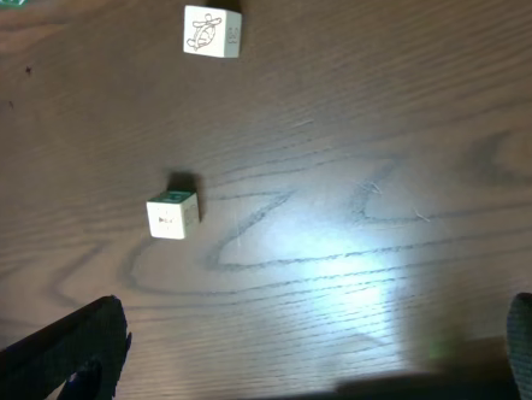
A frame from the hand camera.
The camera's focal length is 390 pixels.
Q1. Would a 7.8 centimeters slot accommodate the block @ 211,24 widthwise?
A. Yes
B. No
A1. A. Yes

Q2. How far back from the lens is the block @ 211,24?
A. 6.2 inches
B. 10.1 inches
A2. B. 10.1 inches

